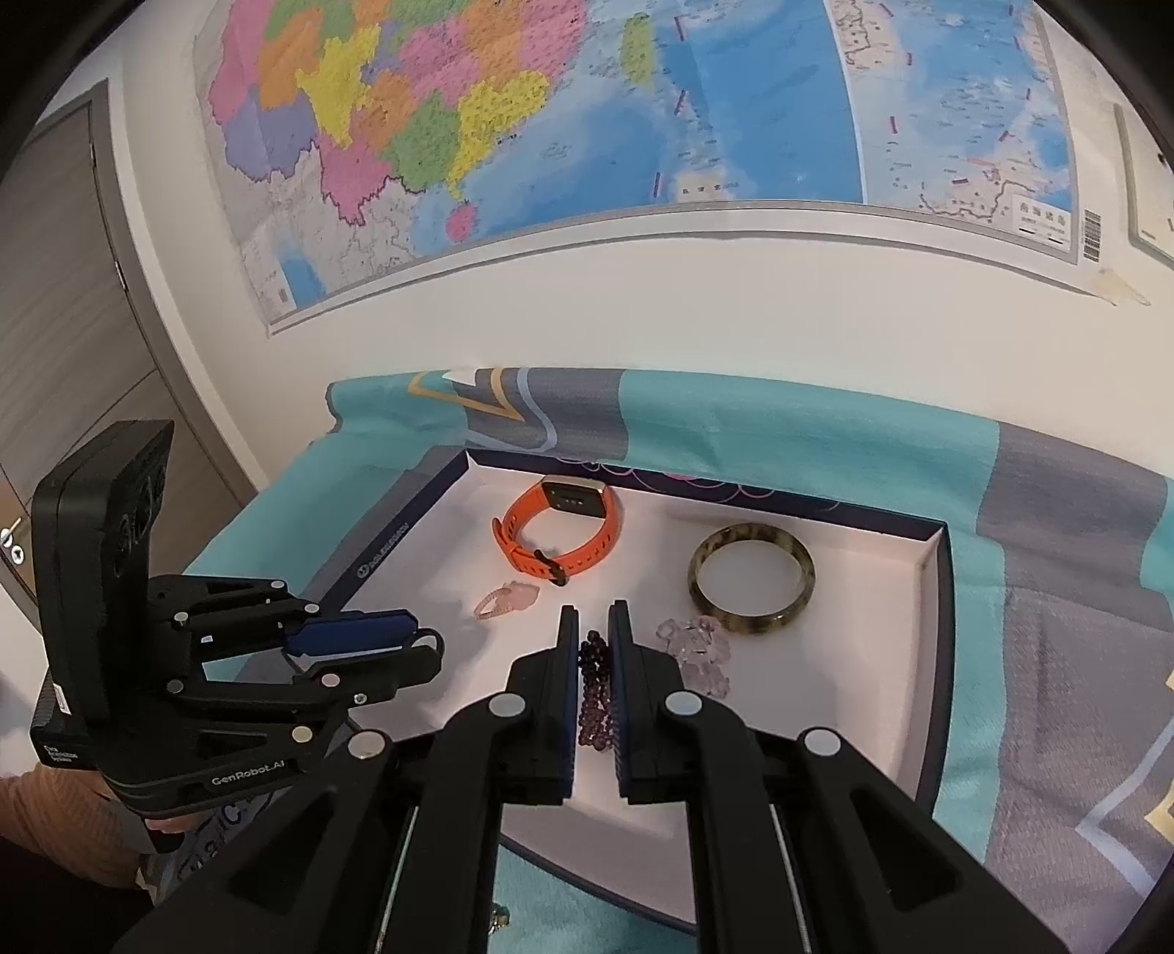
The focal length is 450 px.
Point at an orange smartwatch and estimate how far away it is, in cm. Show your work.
Location: (572, 494)
Endpoints: (511, 564), (611, 489)
Size in pixels = sqrt((611 - 511)^2 + (564 - 489)^2) = 125 px
Real size ≈ 6.7 cm
Depth = focal length * real size / size in pixels = 450 * 6.7 / 125 = 24.1 cm
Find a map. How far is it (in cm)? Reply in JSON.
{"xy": [527, 137], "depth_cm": 21.5}
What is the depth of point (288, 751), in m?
0.097
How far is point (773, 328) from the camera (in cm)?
23.8
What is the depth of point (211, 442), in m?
1.006
